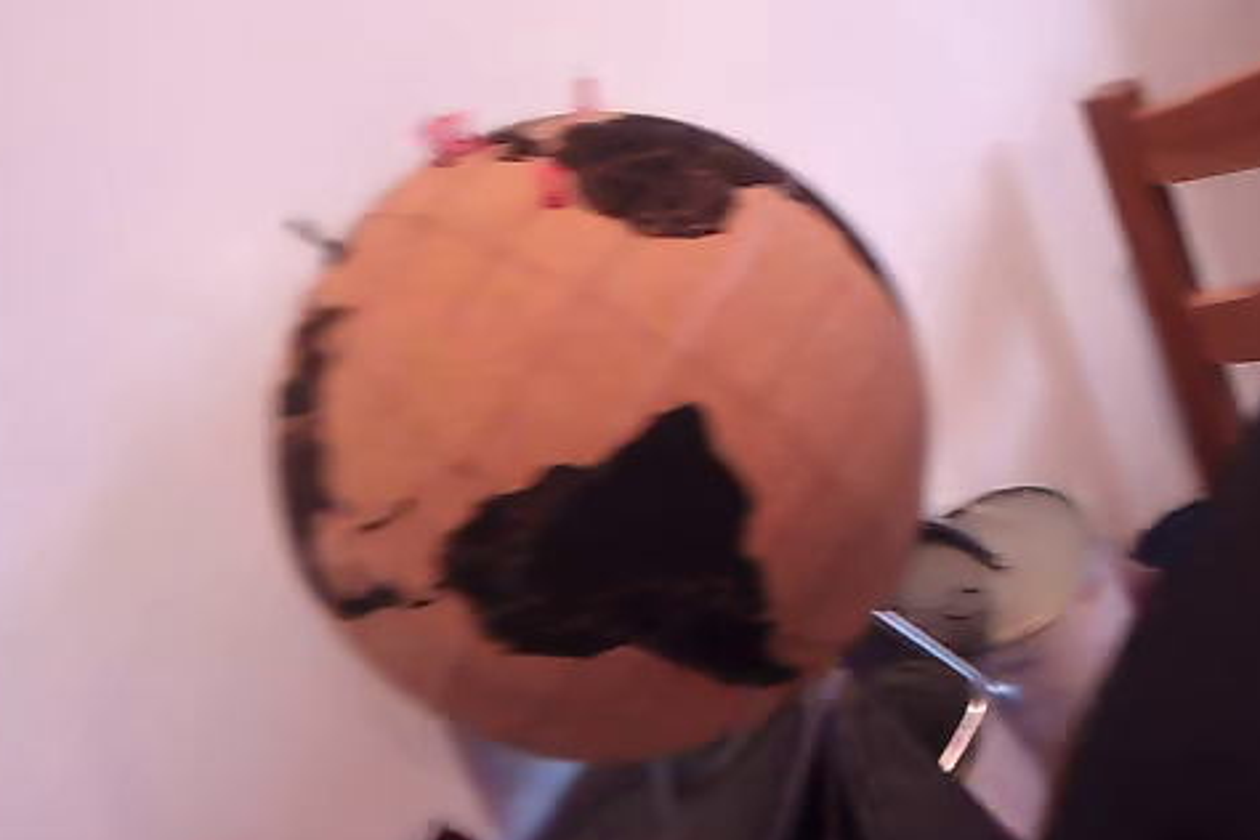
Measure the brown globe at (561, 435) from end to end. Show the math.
True size ≈ 22.8 cm
Edge pixels: (280, 435), (921, 435)
Size in pixels = 921 − 280 = 641 px
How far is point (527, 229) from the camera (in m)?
0.39
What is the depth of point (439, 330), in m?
0.38
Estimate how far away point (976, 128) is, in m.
0.81
